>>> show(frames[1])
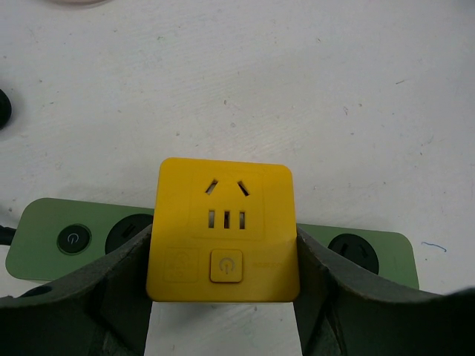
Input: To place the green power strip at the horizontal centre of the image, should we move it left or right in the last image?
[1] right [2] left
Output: [1]
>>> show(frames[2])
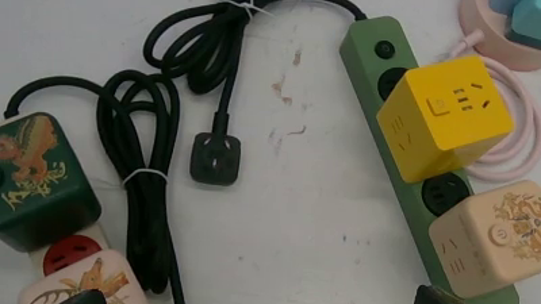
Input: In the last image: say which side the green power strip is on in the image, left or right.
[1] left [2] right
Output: [2]
